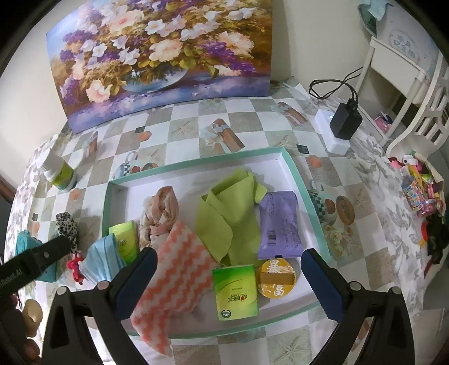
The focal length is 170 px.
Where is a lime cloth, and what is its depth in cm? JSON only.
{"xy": [226, 227], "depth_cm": 20.4}
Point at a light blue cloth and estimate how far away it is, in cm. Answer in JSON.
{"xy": [103, 261], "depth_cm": 16.4}
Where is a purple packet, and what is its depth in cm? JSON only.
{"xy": [281, 241], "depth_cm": 19.8}
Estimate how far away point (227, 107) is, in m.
0.353
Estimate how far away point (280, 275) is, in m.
0.185
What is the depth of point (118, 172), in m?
0.281
